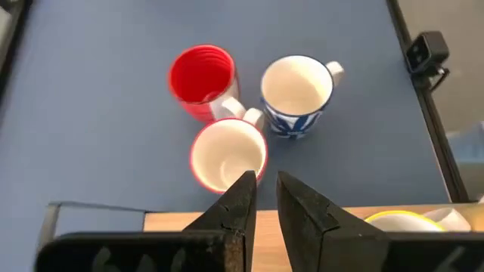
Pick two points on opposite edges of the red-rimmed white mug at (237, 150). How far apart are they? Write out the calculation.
Actual size ≈ 8.7 cm
Endpoints: (190, 166), (265, 141)
Size in the image = √((265 − 190)² + (166 − 141)²) = 79 px
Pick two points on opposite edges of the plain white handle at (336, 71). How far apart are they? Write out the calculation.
Actual size ≈ 2.5 cm
Endpoints: (332, 61), (340, 79)
Size in the image = √((340 − 332)² + (79 − 61)²) = 20 px
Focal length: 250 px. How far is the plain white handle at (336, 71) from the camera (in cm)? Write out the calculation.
Distance from the camera = focal length × actual size ÷ size in the image = 250 × 2.5 ÷ 20 = 31.2 cm
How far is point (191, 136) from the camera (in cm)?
39.6
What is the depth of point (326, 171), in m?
0.355
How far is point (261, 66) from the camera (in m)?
0.422
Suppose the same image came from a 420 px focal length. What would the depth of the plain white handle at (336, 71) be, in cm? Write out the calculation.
Distance from the camera = focal length × actual size ÷ size in the image = 420 × 2.5 ÷ 20 = 52.5 cm
